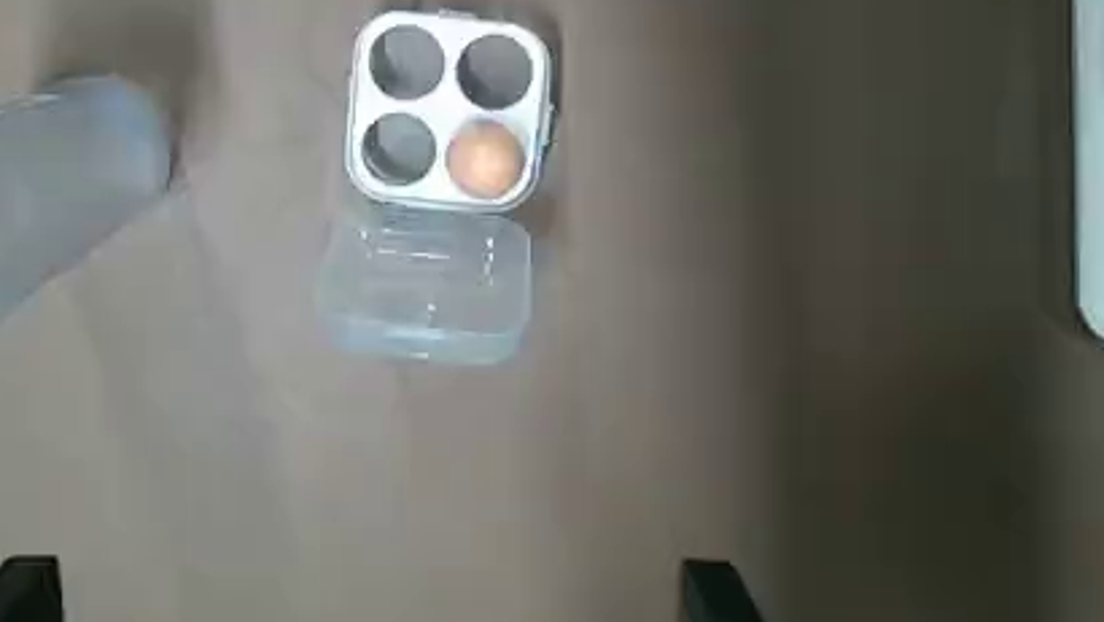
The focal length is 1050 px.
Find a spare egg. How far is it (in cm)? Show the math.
Location: (488, 154)
Edges: (475, 197), (494, 122)
Apparent size = √((494 − 475)² + (197 − 122)²) = 77 px
True size ≈ 4.2 cm
Depth = focal length × true size / apparent size = 1050 × 4.2 / 77 = 57.3 cm
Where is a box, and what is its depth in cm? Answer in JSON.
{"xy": [451, 36], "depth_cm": 55.1}
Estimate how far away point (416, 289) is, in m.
0.533
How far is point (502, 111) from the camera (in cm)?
55.8
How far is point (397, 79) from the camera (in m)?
0.572
